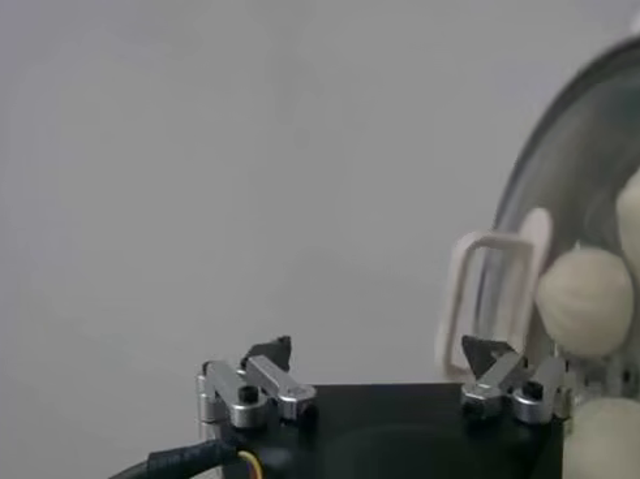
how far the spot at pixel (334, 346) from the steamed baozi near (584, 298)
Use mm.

About 358 mm.

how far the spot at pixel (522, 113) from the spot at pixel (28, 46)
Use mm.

About 650 mm.

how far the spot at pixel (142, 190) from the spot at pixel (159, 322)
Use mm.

About 180 mm.

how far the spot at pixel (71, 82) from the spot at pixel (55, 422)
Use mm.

About 478 mm.

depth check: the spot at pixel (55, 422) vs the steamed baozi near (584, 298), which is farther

The spot at pixel (55, 422).

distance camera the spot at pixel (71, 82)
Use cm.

About 59.5 cm.

